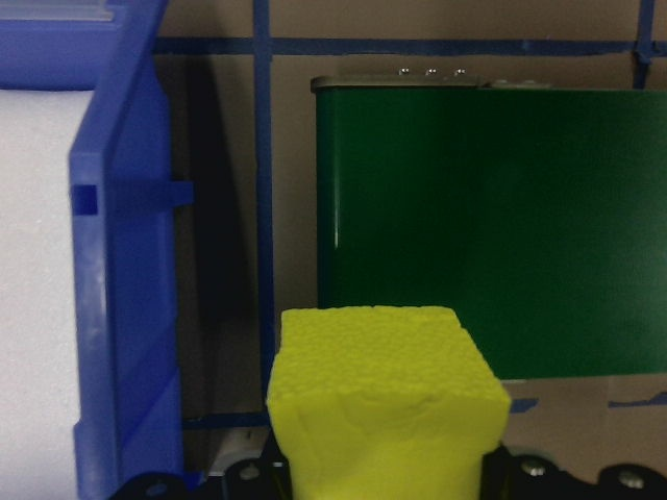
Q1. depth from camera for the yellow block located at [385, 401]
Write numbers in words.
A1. eleven centimetres

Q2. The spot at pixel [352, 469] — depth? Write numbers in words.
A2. twelve centimetres

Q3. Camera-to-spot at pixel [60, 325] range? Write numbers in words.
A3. twenty-eight centimetres

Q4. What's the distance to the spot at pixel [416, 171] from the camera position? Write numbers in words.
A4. twenty-four centimetres

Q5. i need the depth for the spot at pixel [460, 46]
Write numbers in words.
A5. thirty centimetres

